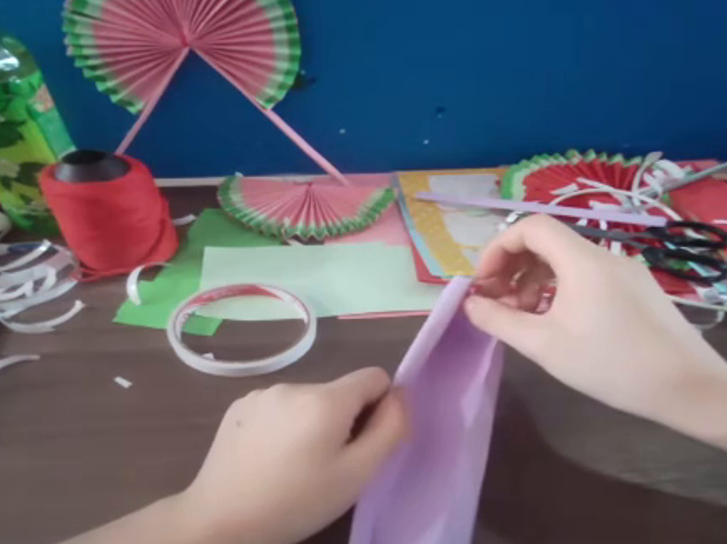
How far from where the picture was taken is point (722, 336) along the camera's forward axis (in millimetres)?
338

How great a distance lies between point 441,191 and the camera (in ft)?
1.471

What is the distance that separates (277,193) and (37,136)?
168 mm

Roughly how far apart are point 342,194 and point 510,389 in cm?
23.4

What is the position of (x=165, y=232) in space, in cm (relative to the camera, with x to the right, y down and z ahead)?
(-13.3, -3.5, 35.2)

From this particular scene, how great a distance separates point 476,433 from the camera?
0.688 feet

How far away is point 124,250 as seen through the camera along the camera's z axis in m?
0.337

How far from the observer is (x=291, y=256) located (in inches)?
14.90

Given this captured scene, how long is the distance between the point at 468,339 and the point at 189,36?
1.013 feet

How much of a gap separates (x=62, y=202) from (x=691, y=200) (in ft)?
1.450

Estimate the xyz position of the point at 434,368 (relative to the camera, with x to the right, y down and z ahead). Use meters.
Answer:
(0.030, 0.056, 0.229)

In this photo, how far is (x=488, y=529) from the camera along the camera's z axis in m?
0.215

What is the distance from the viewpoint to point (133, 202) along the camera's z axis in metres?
0.324

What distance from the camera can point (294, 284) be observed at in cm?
35.3

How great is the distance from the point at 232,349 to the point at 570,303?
7.42 inches

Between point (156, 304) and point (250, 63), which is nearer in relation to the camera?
point (156, 304)

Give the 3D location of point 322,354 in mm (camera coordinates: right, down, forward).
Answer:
(-24, 64, 304)

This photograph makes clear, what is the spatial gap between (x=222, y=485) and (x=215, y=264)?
0.725 ft

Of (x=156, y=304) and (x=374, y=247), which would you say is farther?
(x=374, y=247)

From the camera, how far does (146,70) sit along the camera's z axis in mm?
366
